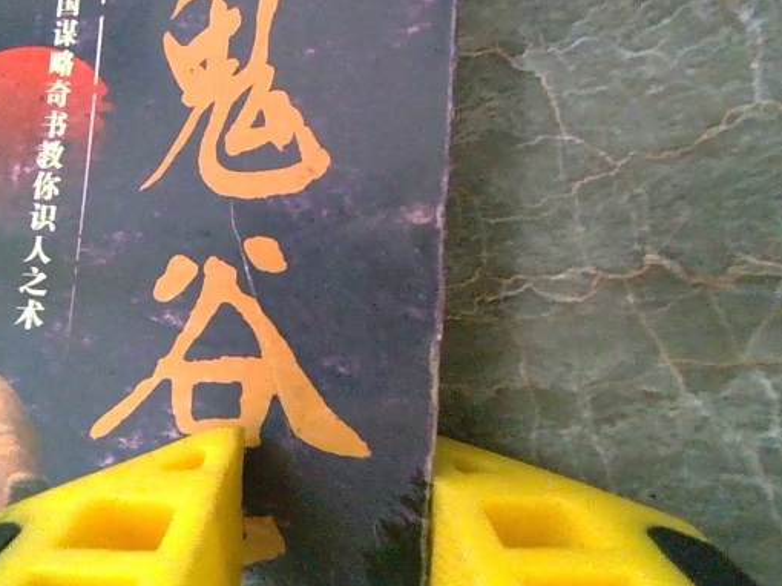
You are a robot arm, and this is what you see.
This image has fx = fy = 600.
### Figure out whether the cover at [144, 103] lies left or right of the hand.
Left

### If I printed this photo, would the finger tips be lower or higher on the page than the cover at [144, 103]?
Lower

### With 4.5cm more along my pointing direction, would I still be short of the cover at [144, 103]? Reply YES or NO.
NO

